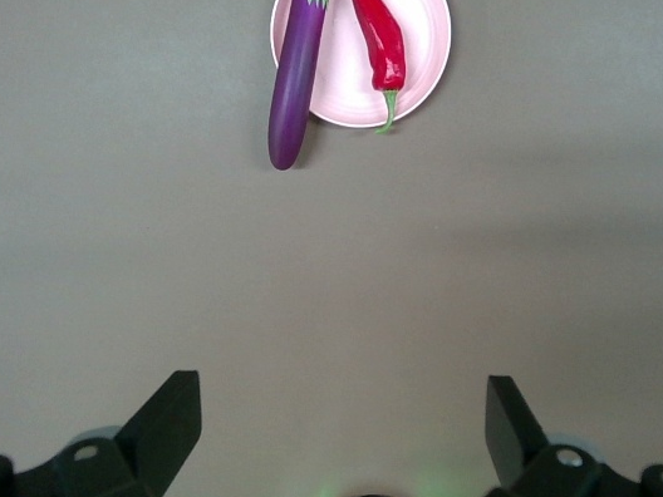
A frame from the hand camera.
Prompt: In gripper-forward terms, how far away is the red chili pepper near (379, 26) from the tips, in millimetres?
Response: 372

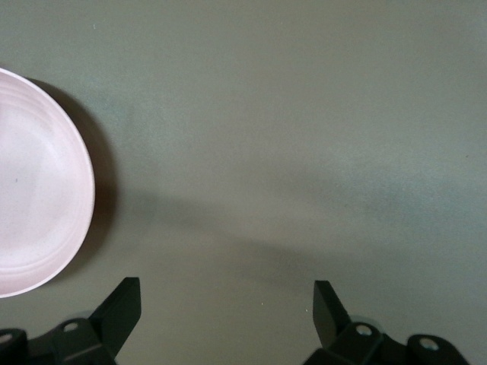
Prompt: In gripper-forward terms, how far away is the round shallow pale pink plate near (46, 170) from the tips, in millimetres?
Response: 105

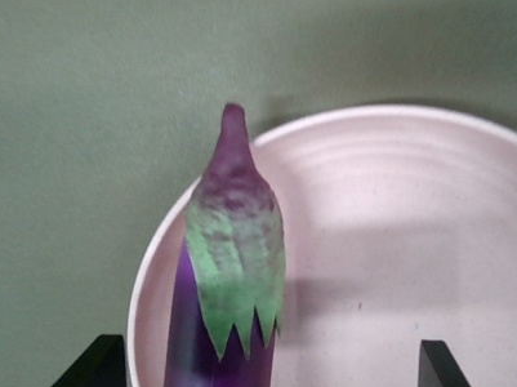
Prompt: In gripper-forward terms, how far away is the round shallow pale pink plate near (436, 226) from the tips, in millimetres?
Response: 36

